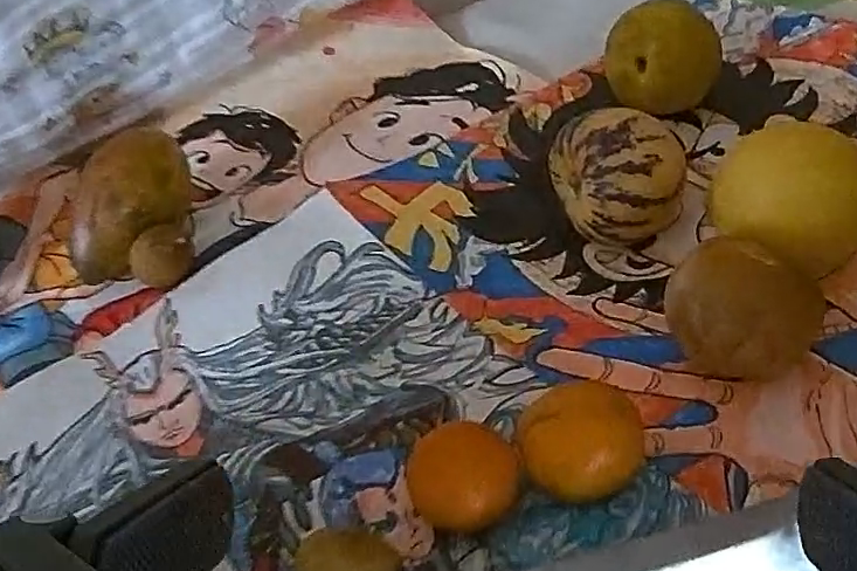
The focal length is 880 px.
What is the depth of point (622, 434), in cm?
24.6
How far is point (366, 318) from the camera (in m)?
0.33
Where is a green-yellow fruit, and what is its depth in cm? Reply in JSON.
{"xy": [664, 55], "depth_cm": 37.5}
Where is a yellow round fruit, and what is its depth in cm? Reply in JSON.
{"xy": [793, 199], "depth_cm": 29.1}
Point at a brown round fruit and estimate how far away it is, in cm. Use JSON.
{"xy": [743, 307], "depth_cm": 26.2}
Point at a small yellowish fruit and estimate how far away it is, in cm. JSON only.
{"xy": [345, 568], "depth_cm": 22.8}
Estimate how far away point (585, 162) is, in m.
0.32
